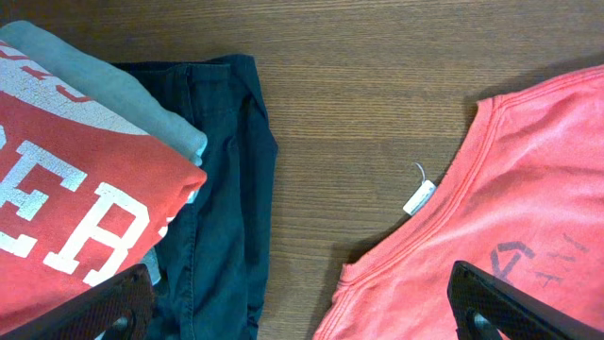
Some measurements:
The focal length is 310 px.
- teleop check: sideways distance from claw to the red lettered shirt located at <508, 218>?
- 16.4 centimeters right
- teleop check: sideways distance from claw to the white tag?
- 9.9 centimeters right
- teleop check: sideways distance from claw to the thin grey garment located at <95, 78>?
- 13.7 centimeters left
- teleop check: sideways distance from claw to the dark navy garment located at <212, 248>?
- 6.6 centimeters left
